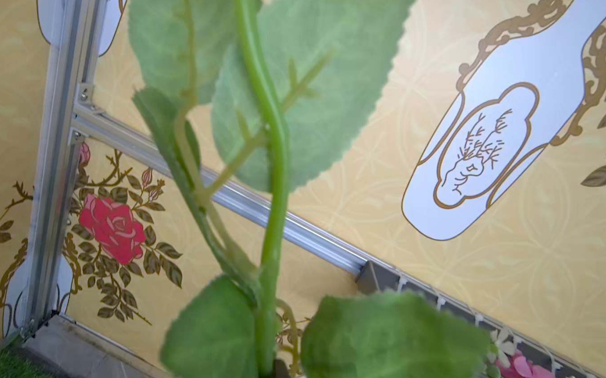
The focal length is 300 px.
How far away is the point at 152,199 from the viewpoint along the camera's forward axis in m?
0.457

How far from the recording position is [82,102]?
1.288 ft

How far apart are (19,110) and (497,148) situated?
610 mm

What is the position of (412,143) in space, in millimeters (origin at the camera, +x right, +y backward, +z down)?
(140, -429, -55)

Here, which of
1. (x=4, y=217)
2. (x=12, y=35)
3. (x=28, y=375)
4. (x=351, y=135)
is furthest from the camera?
(x=28, y=375)

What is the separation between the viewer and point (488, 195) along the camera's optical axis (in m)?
0.447

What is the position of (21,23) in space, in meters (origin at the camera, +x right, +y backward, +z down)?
(-0.314, -0.299, -0.173)

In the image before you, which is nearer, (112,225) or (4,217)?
(4,217)

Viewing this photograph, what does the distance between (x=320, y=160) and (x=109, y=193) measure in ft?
1.620

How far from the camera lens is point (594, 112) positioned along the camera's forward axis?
1.370 ft

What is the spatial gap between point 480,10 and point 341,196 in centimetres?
25.4

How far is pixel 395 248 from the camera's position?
472mm

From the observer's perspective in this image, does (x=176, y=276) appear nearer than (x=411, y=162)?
No

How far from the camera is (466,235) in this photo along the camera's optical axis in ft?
1.523

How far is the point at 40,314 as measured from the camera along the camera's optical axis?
49.4 cm

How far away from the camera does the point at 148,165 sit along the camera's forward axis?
43.1cm

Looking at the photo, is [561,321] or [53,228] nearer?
[53,228]

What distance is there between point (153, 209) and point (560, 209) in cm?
58.1

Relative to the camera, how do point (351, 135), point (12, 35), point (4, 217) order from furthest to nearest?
1. point (4, 217)
2. point (12, 35)
3. point (351, 135)

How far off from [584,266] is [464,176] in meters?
0.211

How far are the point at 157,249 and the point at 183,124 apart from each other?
0.477 meters

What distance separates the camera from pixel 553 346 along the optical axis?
20.12 inches

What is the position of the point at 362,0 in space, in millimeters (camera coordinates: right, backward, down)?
(13, -72, -39)
